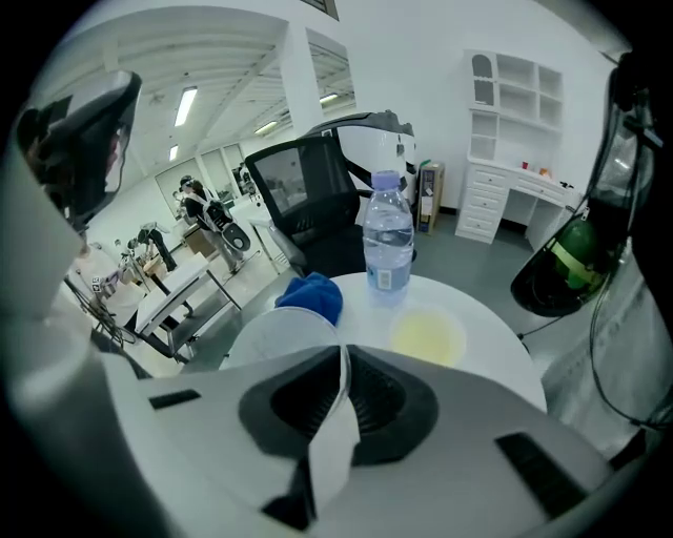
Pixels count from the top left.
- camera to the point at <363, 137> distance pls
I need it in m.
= 0.680
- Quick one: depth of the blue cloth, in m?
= 0.238
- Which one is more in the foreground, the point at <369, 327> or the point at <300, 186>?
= point at <369, 327>
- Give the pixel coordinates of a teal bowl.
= no teal bowl in view
